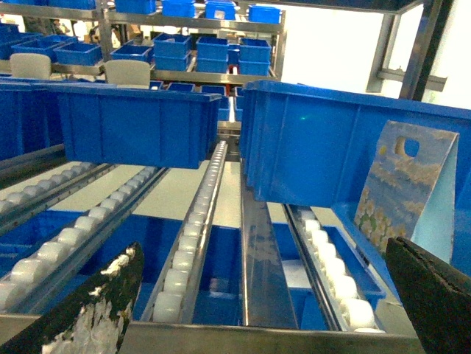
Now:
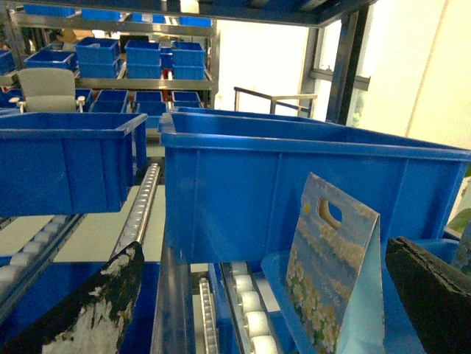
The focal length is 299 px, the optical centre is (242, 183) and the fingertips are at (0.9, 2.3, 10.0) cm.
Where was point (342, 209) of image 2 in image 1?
[420, 140]
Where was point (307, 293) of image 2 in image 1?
[376, 224]
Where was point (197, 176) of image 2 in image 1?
[283, 121]
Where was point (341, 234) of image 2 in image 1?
[417, 160]
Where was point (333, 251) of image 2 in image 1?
[407, 177]
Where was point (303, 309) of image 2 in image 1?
[371, 239]
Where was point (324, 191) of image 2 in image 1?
[402, 131]
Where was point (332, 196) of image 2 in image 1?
[410, 132]
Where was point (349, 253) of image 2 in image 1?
[425, 173]
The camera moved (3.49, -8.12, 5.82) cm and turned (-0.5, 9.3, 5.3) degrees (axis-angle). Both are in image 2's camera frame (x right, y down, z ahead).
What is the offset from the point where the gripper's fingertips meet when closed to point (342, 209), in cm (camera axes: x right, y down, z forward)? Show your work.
In image 1: (420, 140)
Lens distortion: small
With the camera's turn undone = (420, 140) rotated by (0.5, -9.3, -5.3) degrees = (355, 128)
Disparity in y = 128 - 209 = -81 px
Pixels from centre = 128 - 183 = -55 px
Depth = (focal length * move down - pixels from centre * move ahead) / disparity = (299 * (-8.12) - (-55) * 5.82) / (-81) = (-2427.88 - (-320.1)) / (-81) = -2107.78 / (-81) = 26.0 cm
Right of the camera = (x - centre x) * depth / focal length = (342 - 242) * 26.0 / 299 = 8.7 cm
Down from the camera = (y - centre y) * depth / focal length = (209 - 183) * 26.0 / 299 = 2.3 cm
From the fingertips = (right, down, depth) - fingertips = (8.7, 2.3, 26.0) - (0.9, 2.3, 10.0) = (7.8, 0.0, 16.0) cm
Between the fingers? no
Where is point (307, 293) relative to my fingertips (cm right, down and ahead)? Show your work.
In image 1: (376, 224)
Lens distortion: small
With the camera's turn undone = (376, 224) rotated by (0.5, -9.3, -5.3) degrees = (324, 209)
Disparity in y = 209 - 293 = -84 px
Pixels from centre = 209 - 183 = 26 px
Depth = (focal length * move down - pixels from centre * move ahead) / disparity = (299 * (-8.12) - 26 * 5.82) / (-84) = (-2427.88 - 151.32) / (-84) = -2579.2 / (-84) = 30.7 cm
Right of the camera = (x - centre x) * depth / focal length = (307 - 242) * 30.7 / 299 = 6.7 cm
Down from the camera = (y - centre y) * depth / focal length = (293 - 183) * 30.7 / 299 = 11.3 cm
From the fingertips = (right, down, depth) - fingertips = (6.7, 11.3, 30.7) - (0.9, 2.3, 10.0) = (5.8, 9.0, 20.7) cm
Between the fingers? no
